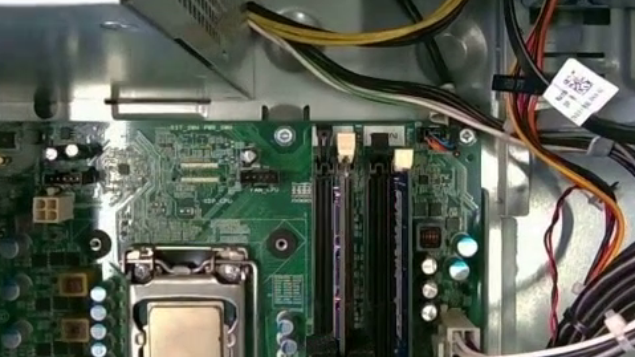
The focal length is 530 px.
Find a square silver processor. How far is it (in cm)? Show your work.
Pixel: (183, 349)
Opposite edges: (146, 343), (224, 343)
Apparent size = 224 - 146 = 78 px
Actual size: about 3.1 cm
Depth = focal length * actual size / apparent size = 530 * 3.1 / 78 = 21.1 cm
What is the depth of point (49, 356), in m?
0.210
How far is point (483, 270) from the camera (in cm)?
20.7
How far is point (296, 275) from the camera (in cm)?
21.0
